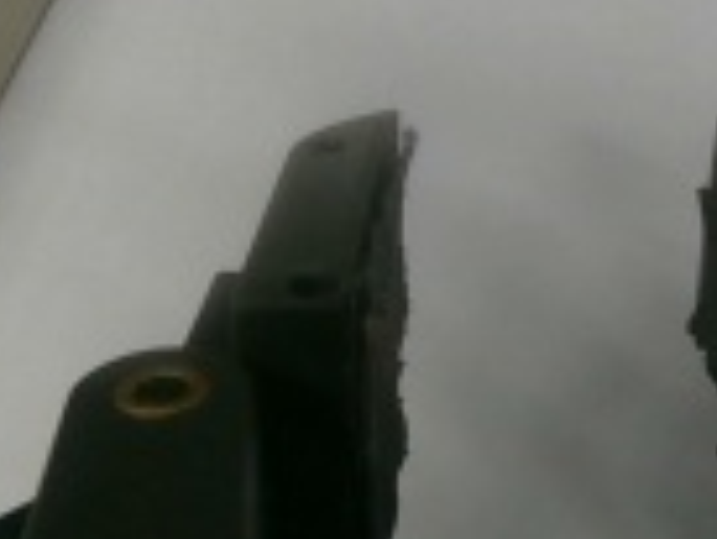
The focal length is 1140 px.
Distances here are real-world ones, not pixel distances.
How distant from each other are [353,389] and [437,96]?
93 millimetres

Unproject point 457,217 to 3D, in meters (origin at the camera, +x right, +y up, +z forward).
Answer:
(0.014, 0.007, 0.152)

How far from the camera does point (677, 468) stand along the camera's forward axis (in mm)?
134

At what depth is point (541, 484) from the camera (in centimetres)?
13.6

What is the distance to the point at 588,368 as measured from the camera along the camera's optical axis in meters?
0.141

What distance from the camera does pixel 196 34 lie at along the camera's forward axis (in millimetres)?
173

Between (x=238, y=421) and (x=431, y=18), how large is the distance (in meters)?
0.111

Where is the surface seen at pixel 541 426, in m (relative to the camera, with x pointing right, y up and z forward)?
(0.022, -0.019, 0.139)

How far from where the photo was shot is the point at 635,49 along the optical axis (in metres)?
0.158

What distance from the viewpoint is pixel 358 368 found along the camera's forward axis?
0.243 ft

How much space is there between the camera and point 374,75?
0.164 m

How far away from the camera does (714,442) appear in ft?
0.441

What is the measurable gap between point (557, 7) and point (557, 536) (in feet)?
0.249

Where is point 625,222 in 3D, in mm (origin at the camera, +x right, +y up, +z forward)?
(35, 6, 148)

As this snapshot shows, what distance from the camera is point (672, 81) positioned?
0.509 ft

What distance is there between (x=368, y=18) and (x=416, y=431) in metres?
0.064
